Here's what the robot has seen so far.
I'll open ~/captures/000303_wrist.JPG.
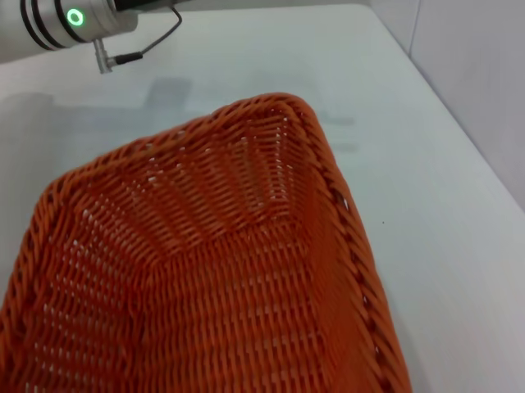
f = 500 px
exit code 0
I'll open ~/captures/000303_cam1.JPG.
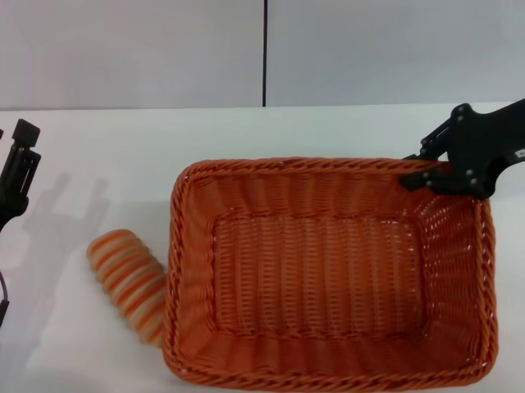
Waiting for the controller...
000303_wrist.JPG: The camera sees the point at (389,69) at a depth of 0.623 meters.
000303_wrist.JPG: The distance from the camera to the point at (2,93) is 0.578 meters.
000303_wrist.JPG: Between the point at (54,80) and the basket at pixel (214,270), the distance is 0.365 meters.
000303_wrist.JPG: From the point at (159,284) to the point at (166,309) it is 0.025 meters.
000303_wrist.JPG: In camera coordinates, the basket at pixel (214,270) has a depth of 0.378 meters.
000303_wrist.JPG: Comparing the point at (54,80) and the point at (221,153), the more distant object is the point at (54,80).
